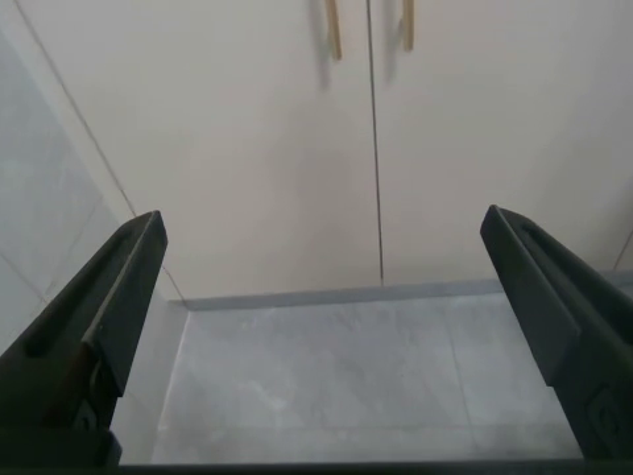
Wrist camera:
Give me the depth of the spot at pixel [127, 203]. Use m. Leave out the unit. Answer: 0.676
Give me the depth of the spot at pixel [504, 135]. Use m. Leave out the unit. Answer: 0.601
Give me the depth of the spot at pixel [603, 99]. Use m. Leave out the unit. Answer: 0.565
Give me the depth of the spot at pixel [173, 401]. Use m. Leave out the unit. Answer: 0.818
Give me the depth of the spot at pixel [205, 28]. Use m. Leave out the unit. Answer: 0.495
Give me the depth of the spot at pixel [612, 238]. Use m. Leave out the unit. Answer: 0.737
